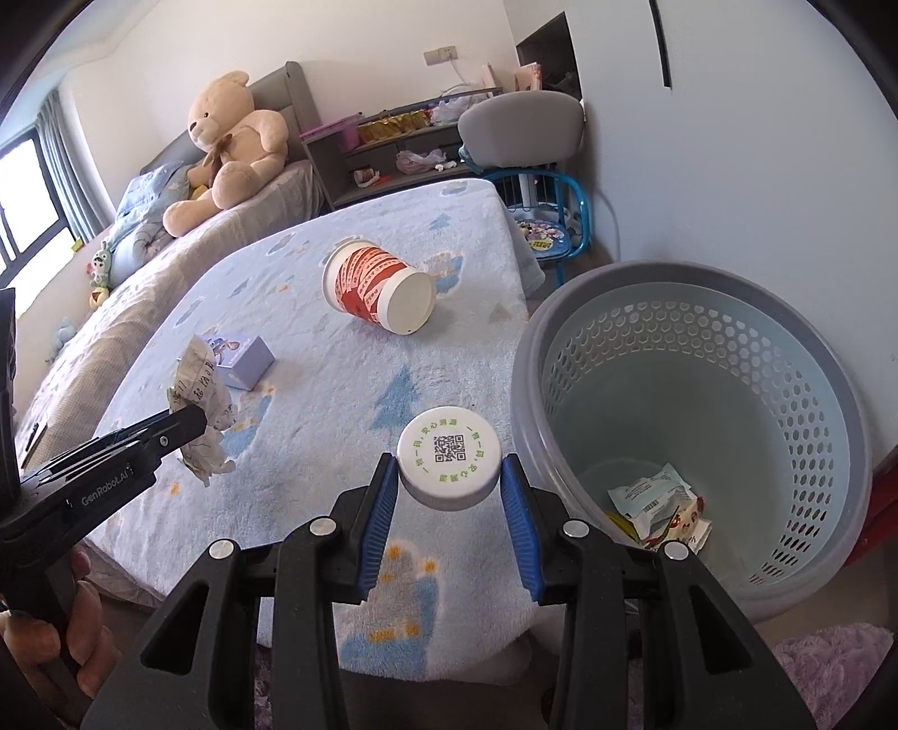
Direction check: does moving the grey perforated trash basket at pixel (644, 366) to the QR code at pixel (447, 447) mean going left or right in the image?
Left.
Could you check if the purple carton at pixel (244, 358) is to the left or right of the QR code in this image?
Left.
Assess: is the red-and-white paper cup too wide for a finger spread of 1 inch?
Yep.
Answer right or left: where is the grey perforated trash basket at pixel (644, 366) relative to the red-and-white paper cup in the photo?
Right.
